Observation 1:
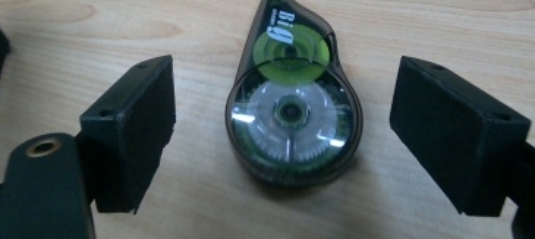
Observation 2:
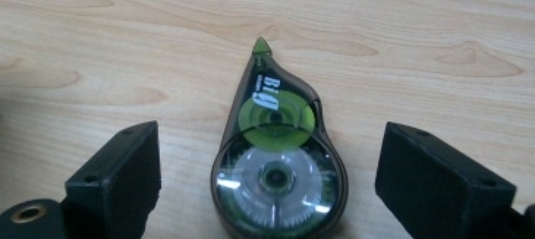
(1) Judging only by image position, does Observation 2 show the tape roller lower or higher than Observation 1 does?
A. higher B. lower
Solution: B. lower
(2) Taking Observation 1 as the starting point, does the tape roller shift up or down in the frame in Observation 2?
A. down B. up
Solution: A. down
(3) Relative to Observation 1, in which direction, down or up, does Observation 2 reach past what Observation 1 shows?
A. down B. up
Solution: B. up
